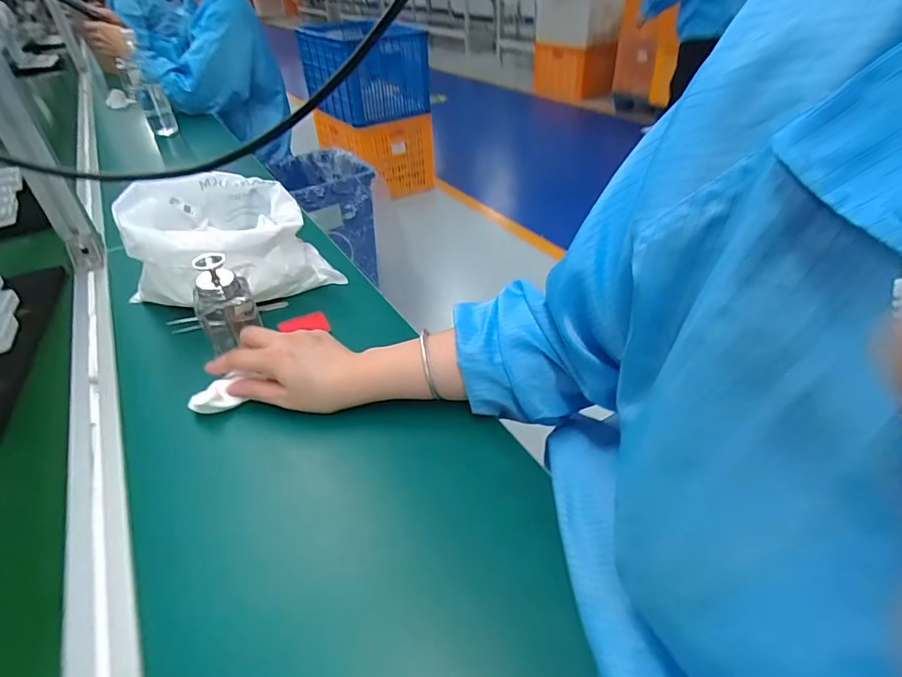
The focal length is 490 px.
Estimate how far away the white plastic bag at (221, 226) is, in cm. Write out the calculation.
Opposite edges: (130, 300), (338, 270)
Real size ≈ 25.9 cm
Size in pixels = sqrt((338 - 130)^2 + (300 - 270)^2) = 210 px
Distance from the camera = focal length * real size / size in pixels = 490 * 25.9 / 210 = 60.4 cm
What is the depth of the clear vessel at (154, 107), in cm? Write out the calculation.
Opposite edges: (144, 83), (170, 137)
Real size ≈ 15.0 cm
Size in pixels = sqrt((170 - 144)^2 + (137 - 83)^2) = 60 px
Distance from the camera = focal length * real size / size in pixels = 490 * 15.0 / 60 = 122.5 cm
